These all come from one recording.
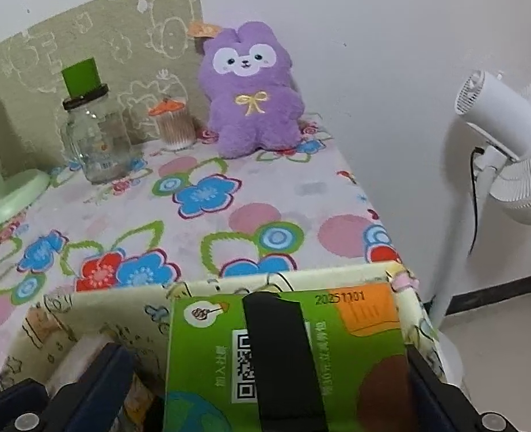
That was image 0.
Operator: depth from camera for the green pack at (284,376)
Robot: I'd say 90 mm.
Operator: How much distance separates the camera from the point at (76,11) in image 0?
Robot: Somewhere near 470 mm.
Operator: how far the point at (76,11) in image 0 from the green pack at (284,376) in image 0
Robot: Roughly 642 mm in a straight line.
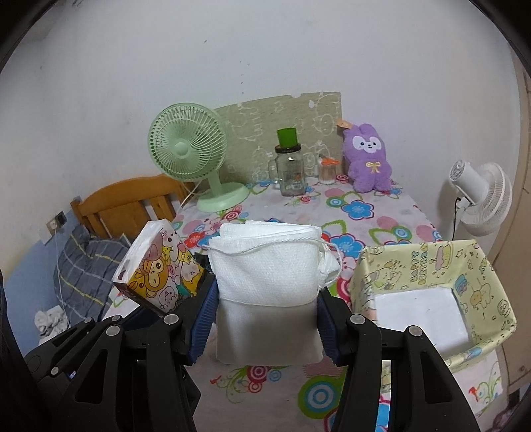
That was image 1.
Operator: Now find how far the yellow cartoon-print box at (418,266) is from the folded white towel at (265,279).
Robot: Around 233 mm, point to point.
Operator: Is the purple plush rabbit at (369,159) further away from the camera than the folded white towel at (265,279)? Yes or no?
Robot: Yes.
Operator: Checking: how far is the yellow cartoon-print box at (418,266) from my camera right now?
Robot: Depth: 209 mm.
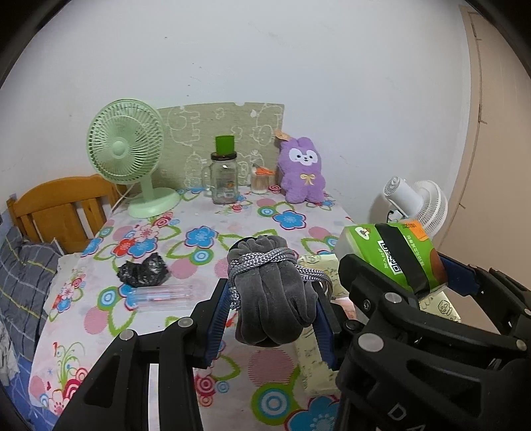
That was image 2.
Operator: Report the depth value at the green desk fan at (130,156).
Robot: 361 mm, roughly.
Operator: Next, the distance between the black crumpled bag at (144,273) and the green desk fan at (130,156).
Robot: My estimate is 270 mm.
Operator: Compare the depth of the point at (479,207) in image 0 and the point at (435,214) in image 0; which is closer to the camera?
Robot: Closer: the point at (479,207) in image 0
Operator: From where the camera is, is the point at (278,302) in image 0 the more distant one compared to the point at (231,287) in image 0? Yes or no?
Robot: No.
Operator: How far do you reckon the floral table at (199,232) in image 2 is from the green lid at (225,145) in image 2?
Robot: Looks like 232 mm.
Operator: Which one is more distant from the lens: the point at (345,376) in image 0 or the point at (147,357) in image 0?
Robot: The point at (147,357) in image 0 is the farther one.
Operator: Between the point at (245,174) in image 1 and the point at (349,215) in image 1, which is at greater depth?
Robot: The farther one is the point at (245,174) in image 1.
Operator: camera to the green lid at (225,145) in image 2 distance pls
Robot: The depth is 487 mm.
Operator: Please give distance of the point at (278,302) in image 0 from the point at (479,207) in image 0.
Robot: Best guess: 611 mm.
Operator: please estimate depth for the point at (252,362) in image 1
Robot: About 105 mm from the camera.
